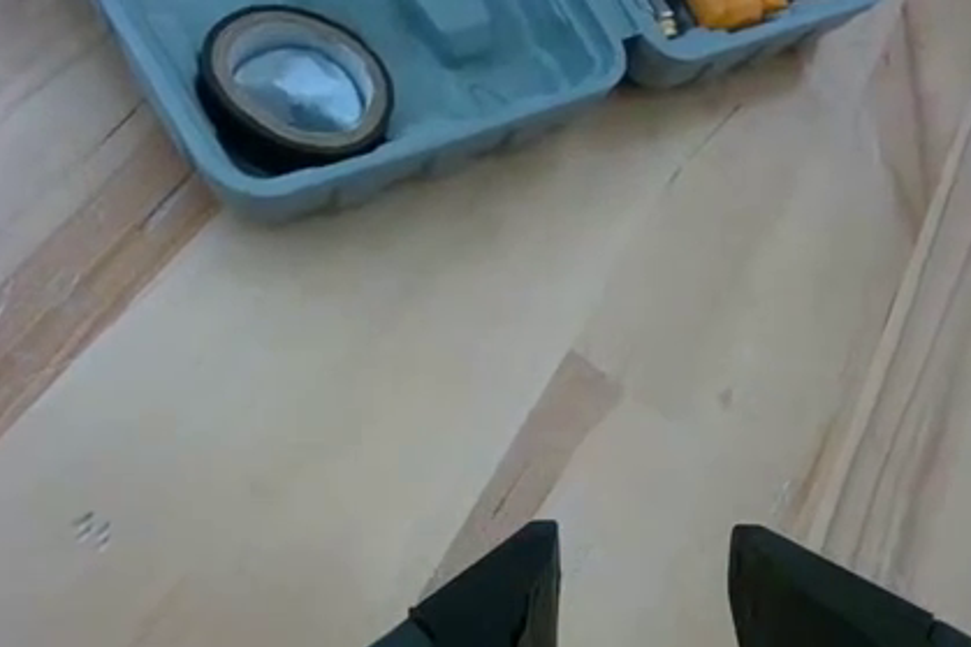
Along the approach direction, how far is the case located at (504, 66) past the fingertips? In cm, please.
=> Approx. 13.1 cm.
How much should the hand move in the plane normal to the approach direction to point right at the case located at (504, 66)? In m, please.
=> Shift 0.034 m to the left and 0.078 m up.
